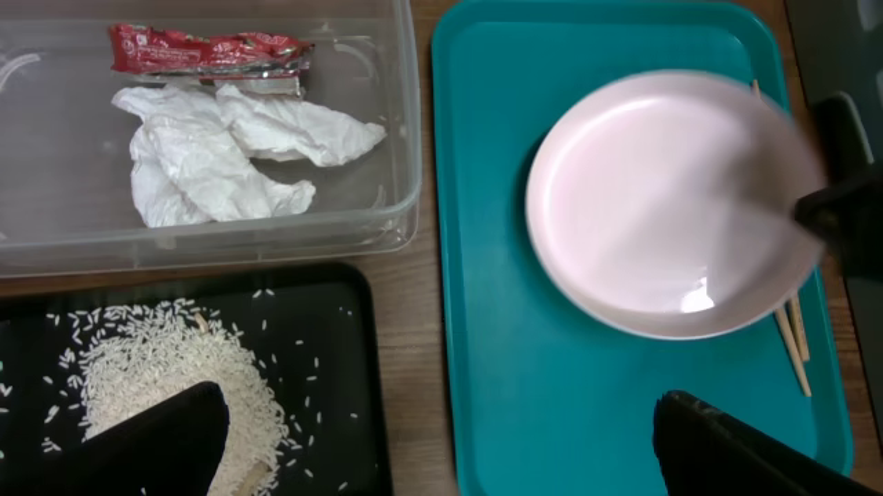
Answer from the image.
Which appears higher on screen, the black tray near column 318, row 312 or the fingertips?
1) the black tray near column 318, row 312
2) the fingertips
1
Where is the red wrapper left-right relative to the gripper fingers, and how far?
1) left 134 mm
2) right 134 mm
1
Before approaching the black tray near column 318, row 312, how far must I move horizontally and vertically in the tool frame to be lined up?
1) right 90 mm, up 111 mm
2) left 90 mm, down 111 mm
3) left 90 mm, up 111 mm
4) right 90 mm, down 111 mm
2
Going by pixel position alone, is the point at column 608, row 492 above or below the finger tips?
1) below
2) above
1
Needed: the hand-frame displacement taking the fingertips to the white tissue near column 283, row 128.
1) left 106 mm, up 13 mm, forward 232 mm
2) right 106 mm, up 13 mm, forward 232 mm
1
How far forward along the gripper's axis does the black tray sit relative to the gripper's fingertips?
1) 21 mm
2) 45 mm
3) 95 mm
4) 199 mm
4
